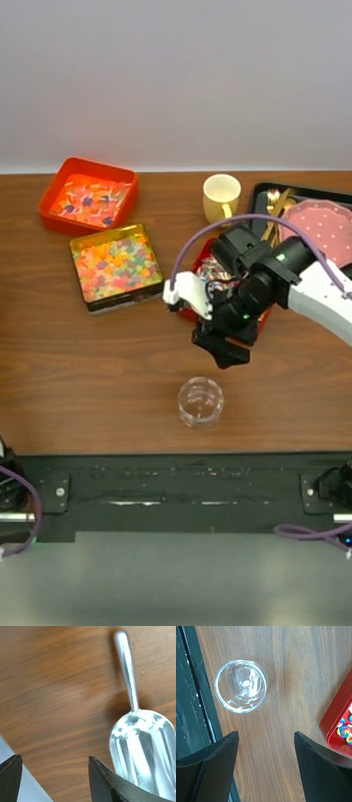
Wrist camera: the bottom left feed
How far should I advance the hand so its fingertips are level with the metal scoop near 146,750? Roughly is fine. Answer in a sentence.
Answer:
Only counting the approach direction, the metal scoop near 146,750 is forward of the fingertip plane by 3 cm.
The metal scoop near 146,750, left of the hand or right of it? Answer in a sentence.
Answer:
In this image, the metal scoop near 146,750 sits on the gripper's right.
